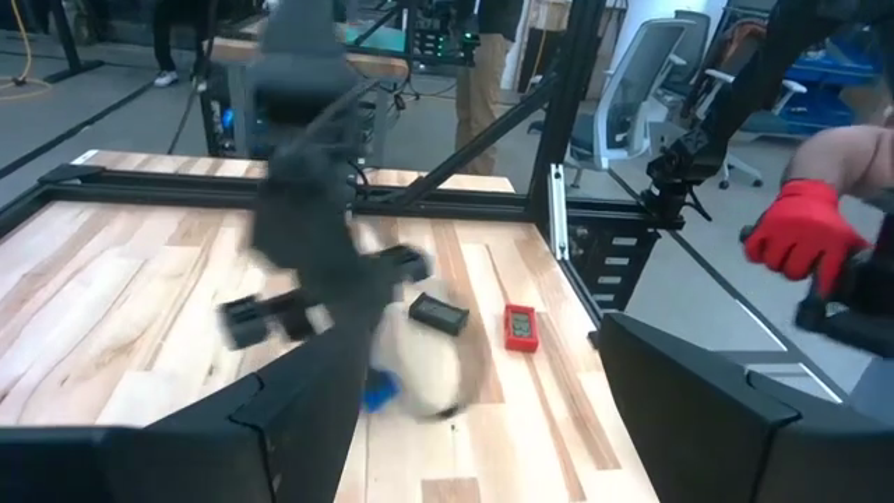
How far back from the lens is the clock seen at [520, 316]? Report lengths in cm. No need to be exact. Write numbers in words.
Fifty-five centimetres

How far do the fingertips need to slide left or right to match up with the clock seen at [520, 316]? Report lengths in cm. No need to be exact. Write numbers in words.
Seven centimetres to the right

